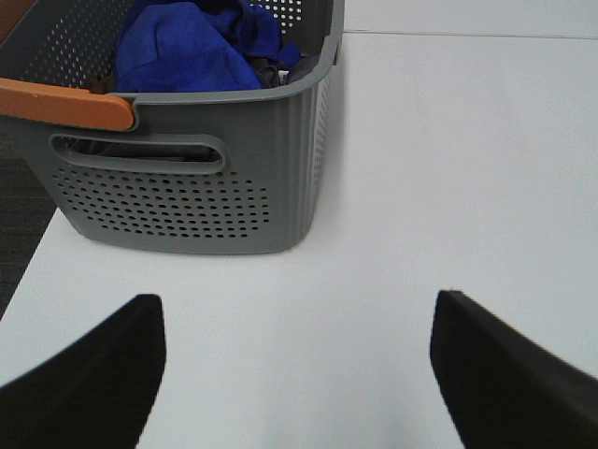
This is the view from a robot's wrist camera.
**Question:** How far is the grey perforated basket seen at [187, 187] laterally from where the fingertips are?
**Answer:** With respect to the gripper tips, the lateral displacement of the grey perforated basket is 7.9 cm left.

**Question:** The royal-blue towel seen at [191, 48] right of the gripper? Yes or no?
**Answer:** no

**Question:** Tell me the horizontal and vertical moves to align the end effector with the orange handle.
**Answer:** For the TCP to aim directly at the orange handle, the required in-plane correction is 13.8 cm left and 2.9 cm up.

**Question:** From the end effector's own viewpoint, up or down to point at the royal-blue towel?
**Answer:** Aiming the end effector at the royal-blue towel requires, in the camera image, a move up.

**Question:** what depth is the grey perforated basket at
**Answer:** The grey perforated basket sits 34.6 cm from the camera.

